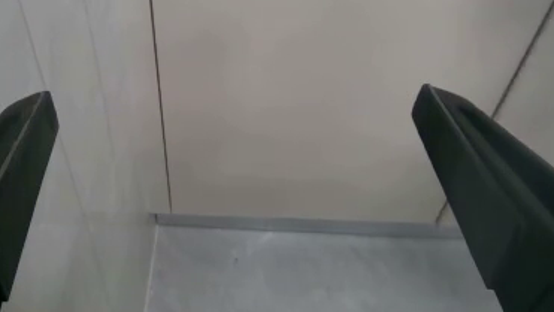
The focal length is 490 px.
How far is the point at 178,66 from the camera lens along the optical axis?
0.526 meters

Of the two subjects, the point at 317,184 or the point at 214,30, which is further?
the point at 317,184

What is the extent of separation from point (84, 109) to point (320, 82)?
0.290m

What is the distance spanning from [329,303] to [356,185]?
21.1cm

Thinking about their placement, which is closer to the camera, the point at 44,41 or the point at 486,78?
the point at 44,41

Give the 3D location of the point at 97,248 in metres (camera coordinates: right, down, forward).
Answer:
(-0.164, 0.085, 0.431)

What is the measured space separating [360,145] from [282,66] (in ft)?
0.557

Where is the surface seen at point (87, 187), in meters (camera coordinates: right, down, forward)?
(-0.154, 0.026, 0.381)

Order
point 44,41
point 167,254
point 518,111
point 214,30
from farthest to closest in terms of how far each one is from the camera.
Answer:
point 167,254 → point 518,111 → point 214,30 → point 44,41

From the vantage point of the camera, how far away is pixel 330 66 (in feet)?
1.795

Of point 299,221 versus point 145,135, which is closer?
point 145,135

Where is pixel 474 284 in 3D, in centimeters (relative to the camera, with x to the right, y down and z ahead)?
(31.3, 20.6, 85.6)

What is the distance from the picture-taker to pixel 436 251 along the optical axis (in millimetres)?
884

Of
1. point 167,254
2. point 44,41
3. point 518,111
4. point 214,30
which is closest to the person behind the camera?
point 44,41

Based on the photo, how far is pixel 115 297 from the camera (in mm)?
519

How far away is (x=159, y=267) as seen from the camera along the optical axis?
0.786m

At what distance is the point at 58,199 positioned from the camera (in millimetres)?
320

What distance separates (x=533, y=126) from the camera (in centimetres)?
66.1

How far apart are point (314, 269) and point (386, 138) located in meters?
0.291

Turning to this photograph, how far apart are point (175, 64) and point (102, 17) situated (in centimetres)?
13.8

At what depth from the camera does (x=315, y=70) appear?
21.61 inches

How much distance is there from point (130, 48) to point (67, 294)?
0.842 feet

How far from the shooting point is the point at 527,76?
1.938 feet
